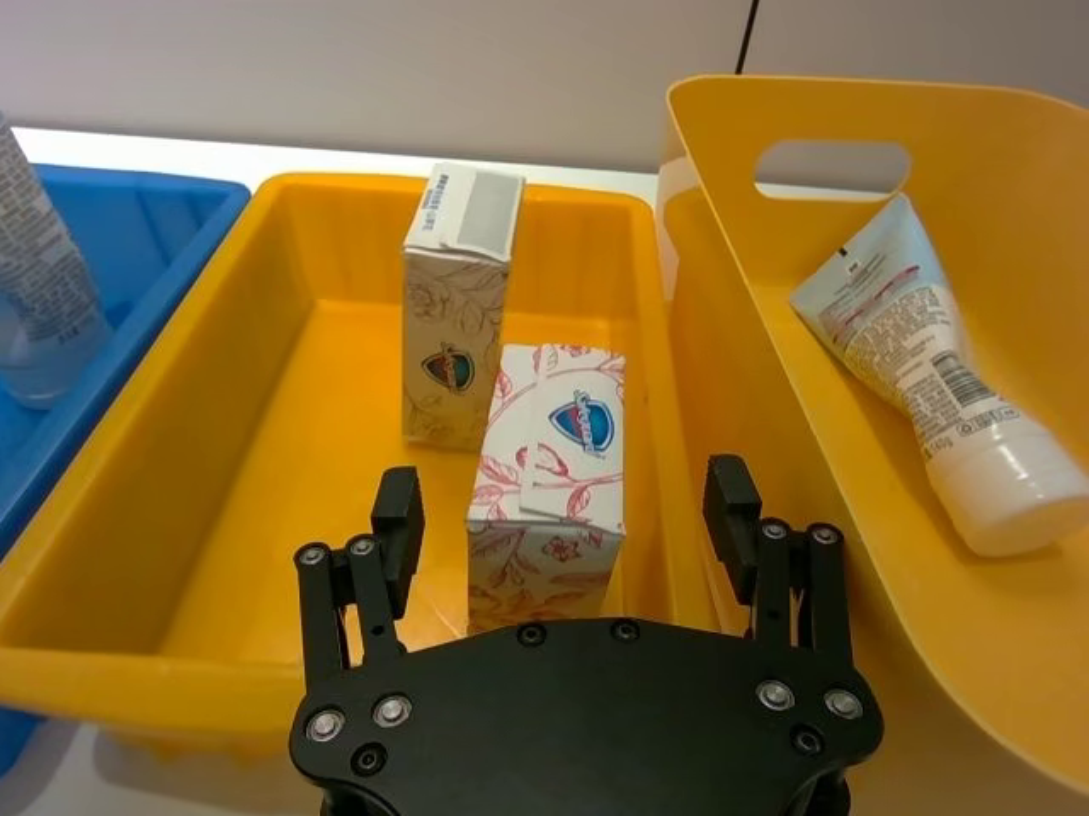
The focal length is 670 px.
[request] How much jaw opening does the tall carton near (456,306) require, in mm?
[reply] 33 mm
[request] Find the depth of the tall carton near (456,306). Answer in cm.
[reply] 22.5 cm
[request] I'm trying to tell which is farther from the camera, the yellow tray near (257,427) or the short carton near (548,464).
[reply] the yellow tray
